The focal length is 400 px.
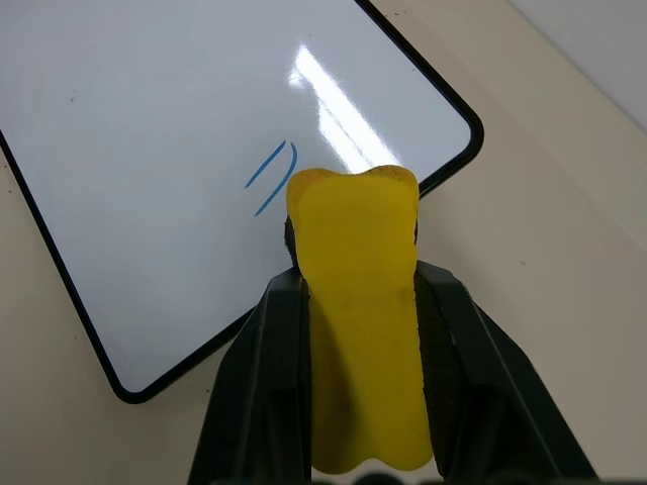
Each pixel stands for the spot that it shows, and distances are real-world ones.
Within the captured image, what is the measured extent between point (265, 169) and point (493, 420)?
120mm

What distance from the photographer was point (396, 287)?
0.290 feet

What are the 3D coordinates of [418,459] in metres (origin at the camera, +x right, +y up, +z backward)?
(0.021, -0.045, -0.082)

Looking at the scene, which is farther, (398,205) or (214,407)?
(398,205)

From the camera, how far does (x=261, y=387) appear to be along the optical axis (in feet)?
0.202

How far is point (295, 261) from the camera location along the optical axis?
9.6 cm

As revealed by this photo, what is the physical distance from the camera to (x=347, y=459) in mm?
81

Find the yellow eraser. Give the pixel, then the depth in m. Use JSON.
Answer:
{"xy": [360, 304], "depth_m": 0.087}

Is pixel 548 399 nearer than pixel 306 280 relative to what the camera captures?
Yes

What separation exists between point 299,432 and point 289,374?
11 mm

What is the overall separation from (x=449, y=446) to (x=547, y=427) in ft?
0.058

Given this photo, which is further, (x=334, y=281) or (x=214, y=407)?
(x=334, y=281)

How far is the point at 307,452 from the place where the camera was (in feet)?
0.224

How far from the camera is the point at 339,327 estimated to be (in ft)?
0.282

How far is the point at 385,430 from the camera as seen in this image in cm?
8.3

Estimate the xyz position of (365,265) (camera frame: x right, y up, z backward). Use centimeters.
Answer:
(1.0, -0.5, -8.8)

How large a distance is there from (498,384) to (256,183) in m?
0.119

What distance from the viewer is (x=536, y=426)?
0.190 ft
